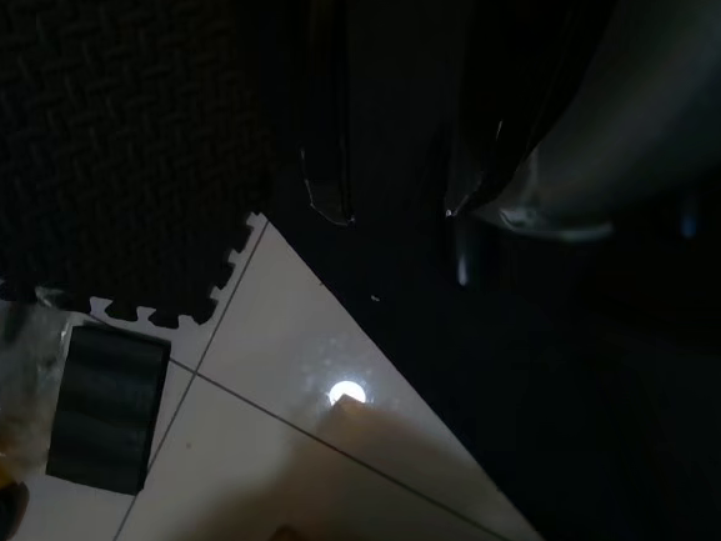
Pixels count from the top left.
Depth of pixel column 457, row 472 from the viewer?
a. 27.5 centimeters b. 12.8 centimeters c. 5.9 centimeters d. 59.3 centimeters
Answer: d
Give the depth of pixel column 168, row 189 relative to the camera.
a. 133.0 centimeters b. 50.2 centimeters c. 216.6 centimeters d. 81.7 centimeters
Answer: b
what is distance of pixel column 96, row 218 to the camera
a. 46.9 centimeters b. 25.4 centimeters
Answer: a
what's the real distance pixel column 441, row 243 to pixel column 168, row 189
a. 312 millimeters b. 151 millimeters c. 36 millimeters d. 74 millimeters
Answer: a
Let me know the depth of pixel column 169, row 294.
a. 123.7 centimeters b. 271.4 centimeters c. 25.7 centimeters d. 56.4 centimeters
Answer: d
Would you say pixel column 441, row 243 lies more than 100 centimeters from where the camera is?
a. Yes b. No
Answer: b
